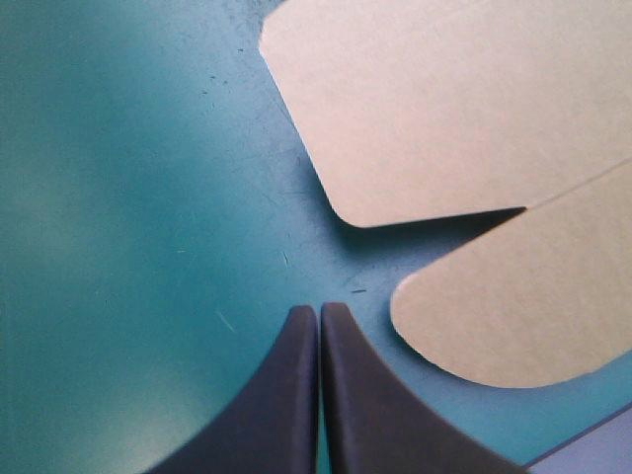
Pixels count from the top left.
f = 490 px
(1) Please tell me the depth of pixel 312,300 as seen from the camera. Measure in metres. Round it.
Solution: 0.31 metres.
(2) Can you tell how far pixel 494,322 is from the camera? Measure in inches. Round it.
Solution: 11 inches.
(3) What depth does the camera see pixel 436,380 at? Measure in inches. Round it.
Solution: 12 inches.
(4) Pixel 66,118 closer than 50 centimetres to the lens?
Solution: Yep.
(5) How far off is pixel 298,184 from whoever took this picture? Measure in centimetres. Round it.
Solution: 34 centimetres.
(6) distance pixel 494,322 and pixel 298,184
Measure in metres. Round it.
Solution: 0.15 metres.
